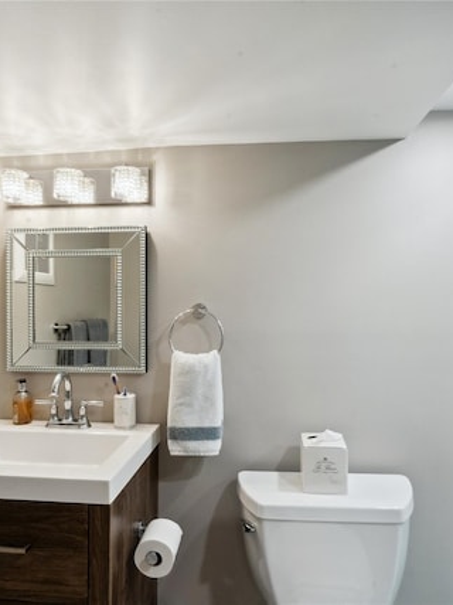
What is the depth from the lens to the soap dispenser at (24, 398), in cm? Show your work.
Opposite edges: (23, 377), (23, 424)
Actual span parallel to the image plane ≈ 17.3 cm
Span in pixels = 424 - 377 = 47 px
Focal length ≈ 440 px
Distance from the camera = focal length · actual span / span in pixels = 440 · 17.3 / 47 = 162.0 cm
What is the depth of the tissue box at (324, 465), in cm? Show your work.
Opposite edges: (326, 429), (325, 494)
Actual span parallel to the image plane ≈ 20.2 cm
Span in pixels = √((326 - 325)² + (494 - 429)²) = 65 px
Distance from the camera = focal length · actual span / span in pixels = 440 · 20.2 / 65 = 136.7 cm
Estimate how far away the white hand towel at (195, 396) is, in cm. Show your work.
Opposite edges: (194, 353), (194, 456)
Actual span parallel to the image plane ≈ 34.5 cm
Span in pixels = 456 - 353 = 103 px
Distance from the camera = focal length · actual span / span in pixels = 440 · 34.5 / 103 = 147.4 cm
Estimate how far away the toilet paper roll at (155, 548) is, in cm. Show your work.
Opposite edges: (167, 518), (147, 577)
Actual span parallel to the image plane ≈ 17.7 cm
Span in pixels = √((167 - 147)² + (577 - 518)²) = 62 px
Distance from the camera = focal length · actual span / span in pixels = 440 · 17.7 / 62 = 125.6 cm
